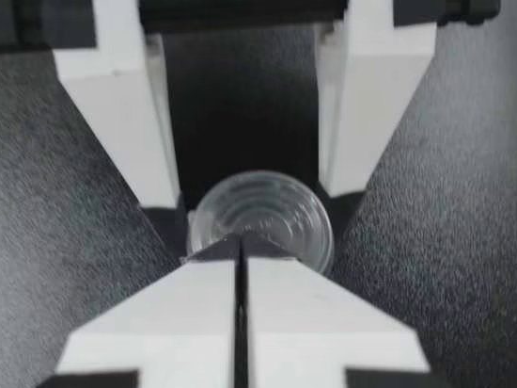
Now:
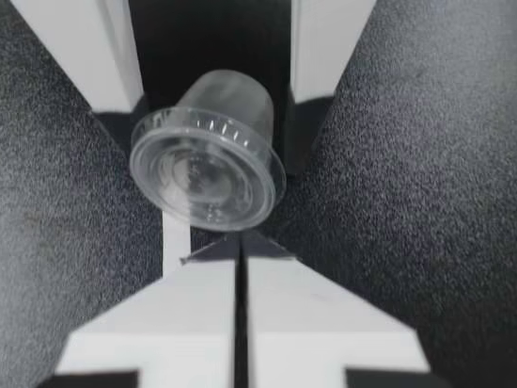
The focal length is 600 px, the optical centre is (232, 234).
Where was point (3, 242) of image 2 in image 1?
[43, 284]
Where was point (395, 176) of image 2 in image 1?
[399, 232]
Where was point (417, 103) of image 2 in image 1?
[420, 168]
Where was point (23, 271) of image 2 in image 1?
[61, 311]
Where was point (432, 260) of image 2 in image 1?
[434, 308]
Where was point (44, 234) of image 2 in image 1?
[80, 277]
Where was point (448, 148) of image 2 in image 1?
[448, 208]
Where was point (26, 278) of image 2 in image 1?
[63, 317]
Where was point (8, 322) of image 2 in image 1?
[45, 357]
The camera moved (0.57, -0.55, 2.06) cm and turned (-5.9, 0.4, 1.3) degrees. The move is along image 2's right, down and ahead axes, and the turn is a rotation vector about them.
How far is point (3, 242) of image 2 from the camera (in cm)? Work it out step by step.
Match in image 1: (43, 284)
Lens distortion: small
Without the rotation = (43, 284) rotated by (5.9, -0.4, -1.3) degrees = (40, 226)
Parallax in x = 40 - 3 = 37 px
Pixels from centre = 40 - 232 = -192 px
Depth = (focal length × move right - pixels from centre × move ahead) / parallax = (600 × 0.57 - (-192) × 2.06) / 37 = (342 - (-395.52)) / 37 = 737.52 / 37 = 19.9 cm
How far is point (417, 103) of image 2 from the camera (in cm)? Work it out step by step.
Match in image 1: (420, 168)
Lens distortion: small
Without the rotation = (420, 168) rotated by (5.9, -0.4, -1.3) degrees = (416, 100)
Parallax in y = 100 - 103 = -3 px, too small to triangulate
Depth by eye ≈ 21.1 cm
